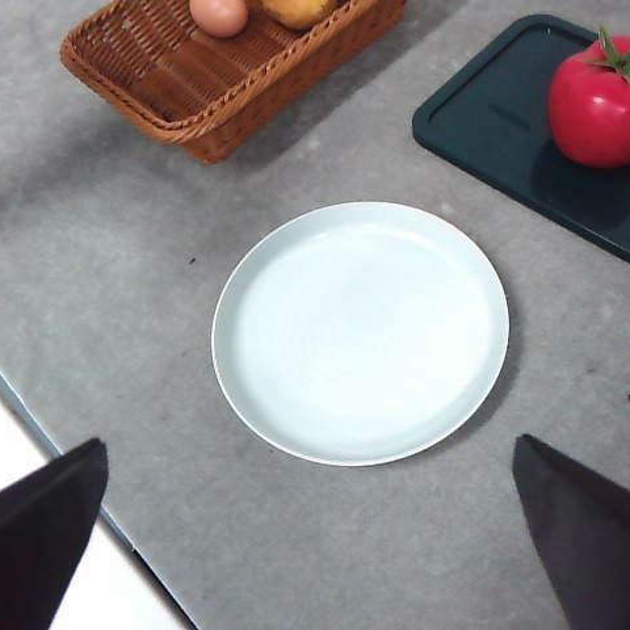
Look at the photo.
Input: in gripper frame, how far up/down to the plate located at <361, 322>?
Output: down: 73 mm
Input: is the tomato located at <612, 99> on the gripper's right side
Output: yep
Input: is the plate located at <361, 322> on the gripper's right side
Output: yep
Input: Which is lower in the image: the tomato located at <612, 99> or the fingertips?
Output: the fingertips
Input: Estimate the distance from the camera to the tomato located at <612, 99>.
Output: 353 mm
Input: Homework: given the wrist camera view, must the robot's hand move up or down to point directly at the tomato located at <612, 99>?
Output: up
